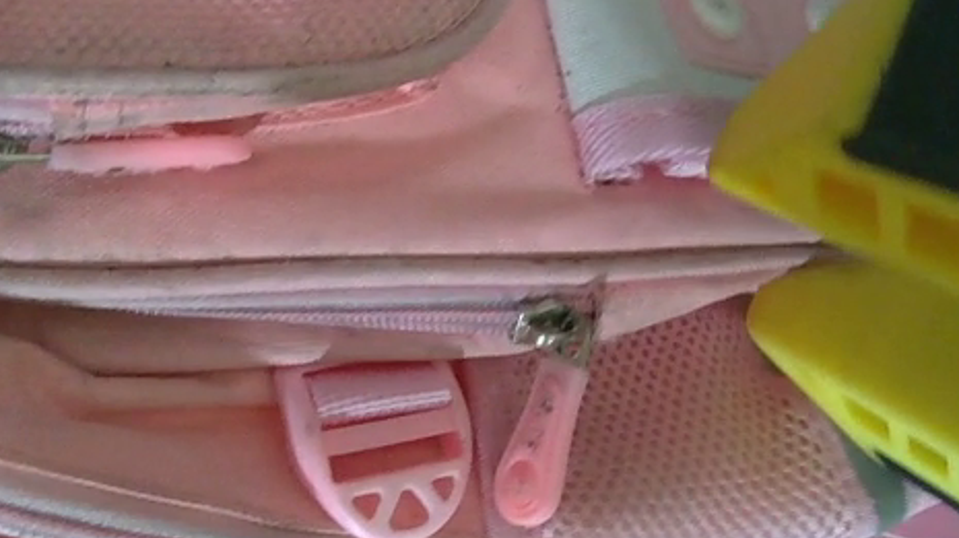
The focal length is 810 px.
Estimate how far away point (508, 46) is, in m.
0.14
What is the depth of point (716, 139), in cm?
13.1
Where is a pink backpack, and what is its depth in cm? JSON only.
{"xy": [452, 345], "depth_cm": 14.3}
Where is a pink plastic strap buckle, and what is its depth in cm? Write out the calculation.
Position in the image: (380, 433)
Endpoints: (296, 459), (471, 453)
Apparent size = √((471 - 296)² + (459 - 453)²) = 175 px
Physical size ≈ 3.1 cm
Depth = focal length · physical size / apparent size = 810 · 3.1 / 175 = 14.3 cm
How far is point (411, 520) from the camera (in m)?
0.14
